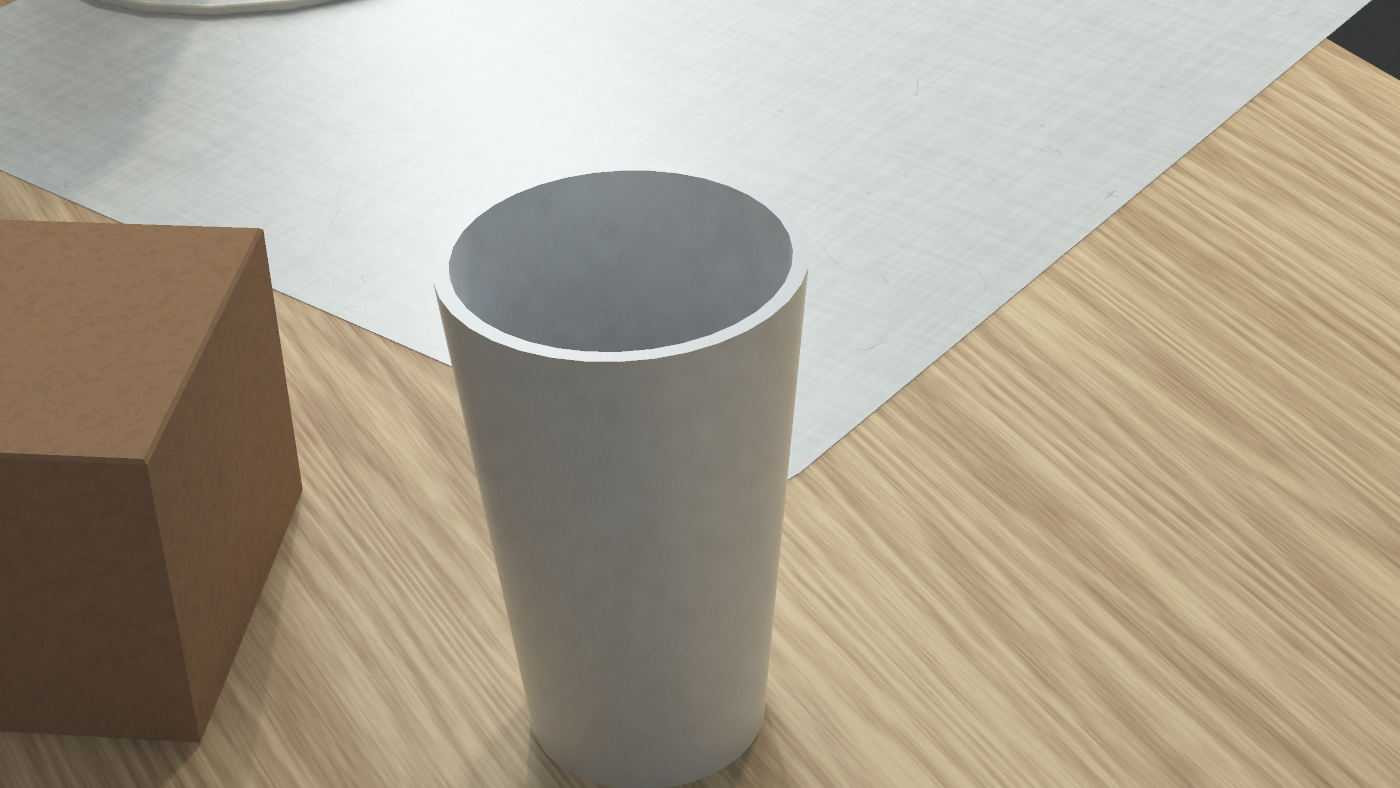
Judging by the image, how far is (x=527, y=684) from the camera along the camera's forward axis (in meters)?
0.510

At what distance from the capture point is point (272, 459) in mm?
567

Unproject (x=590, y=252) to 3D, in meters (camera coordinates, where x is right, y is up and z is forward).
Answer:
(-0.021, 0.027, 0.500)

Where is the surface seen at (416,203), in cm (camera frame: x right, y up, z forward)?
(-7.7, 5.2, 70.0)

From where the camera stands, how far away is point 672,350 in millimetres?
441

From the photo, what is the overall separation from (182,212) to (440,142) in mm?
76

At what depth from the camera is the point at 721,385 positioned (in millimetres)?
449

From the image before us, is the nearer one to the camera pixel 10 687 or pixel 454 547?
pixel 10 687

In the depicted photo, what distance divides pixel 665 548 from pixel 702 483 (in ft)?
0.050

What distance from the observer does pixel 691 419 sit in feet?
1.477

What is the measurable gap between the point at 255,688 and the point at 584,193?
0.130 meters

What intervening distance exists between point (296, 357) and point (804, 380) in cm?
12.6

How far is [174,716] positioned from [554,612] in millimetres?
90

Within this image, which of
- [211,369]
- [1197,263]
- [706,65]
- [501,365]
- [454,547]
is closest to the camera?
[501,365]

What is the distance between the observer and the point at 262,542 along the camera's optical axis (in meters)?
0.562

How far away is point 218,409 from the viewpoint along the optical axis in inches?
20.74

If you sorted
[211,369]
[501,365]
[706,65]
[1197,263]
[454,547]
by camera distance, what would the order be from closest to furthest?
[501,365], [211,369], [454,547], [1197,263], [706,65]

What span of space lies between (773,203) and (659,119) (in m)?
0.258

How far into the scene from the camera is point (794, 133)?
724 millimetres

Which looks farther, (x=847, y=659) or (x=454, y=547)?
(x=454, y=547)

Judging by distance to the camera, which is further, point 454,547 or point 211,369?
point 454,547

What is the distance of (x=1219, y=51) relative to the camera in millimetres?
756

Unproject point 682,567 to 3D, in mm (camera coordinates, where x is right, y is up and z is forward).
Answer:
(-3, -32, 472)
